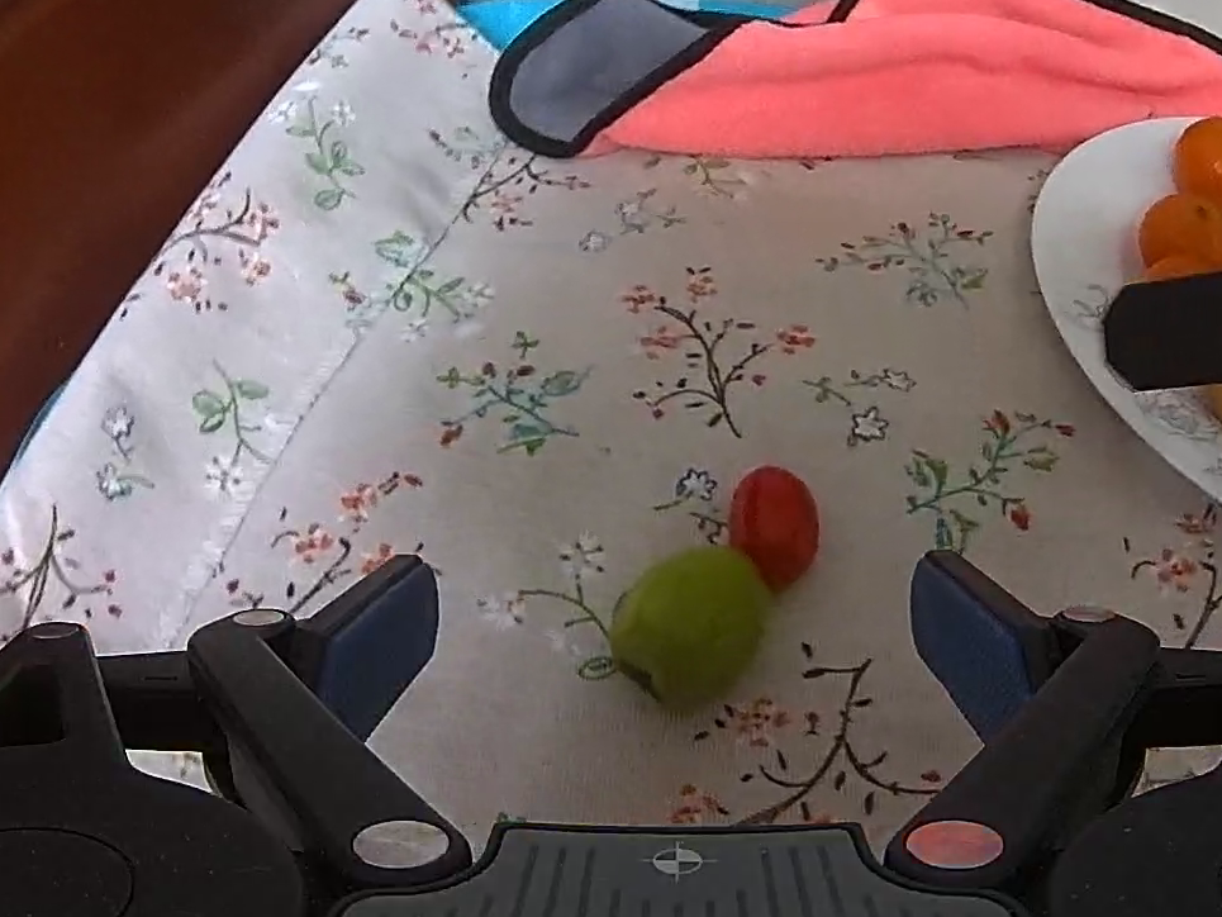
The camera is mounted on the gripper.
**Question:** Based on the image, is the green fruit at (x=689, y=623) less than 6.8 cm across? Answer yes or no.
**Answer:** yes

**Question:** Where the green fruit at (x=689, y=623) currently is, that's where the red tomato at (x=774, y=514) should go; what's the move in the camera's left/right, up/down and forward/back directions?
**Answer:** 1.8 cm to the left, then 1.7 cm down, then 2.5 cm back

